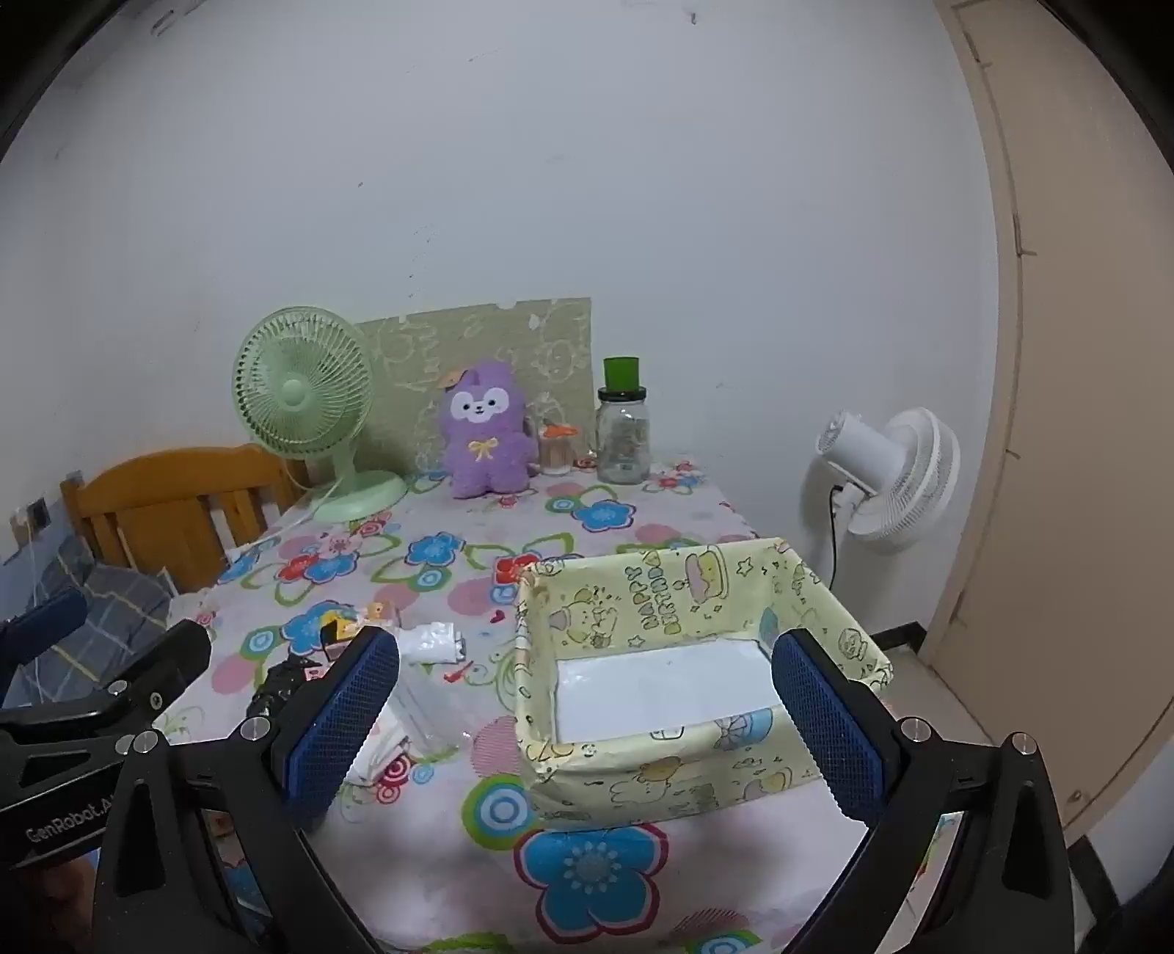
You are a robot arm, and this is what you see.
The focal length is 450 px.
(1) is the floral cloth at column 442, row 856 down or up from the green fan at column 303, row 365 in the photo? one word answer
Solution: Down
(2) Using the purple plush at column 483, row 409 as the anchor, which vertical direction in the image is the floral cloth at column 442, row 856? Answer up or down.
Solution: Down
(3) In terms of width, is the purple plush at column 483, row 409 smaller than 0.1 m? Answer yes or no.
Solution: No
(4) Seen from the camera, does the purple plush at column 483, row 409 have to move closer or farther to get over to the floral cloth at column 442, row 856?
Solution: Closer
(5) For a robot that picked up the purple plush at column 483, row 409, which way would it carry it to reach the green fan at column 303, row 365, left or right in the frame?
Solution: Left
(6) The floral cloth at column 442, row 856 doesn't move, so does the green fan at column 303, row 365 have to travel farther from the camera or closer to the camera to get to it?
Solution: Closer
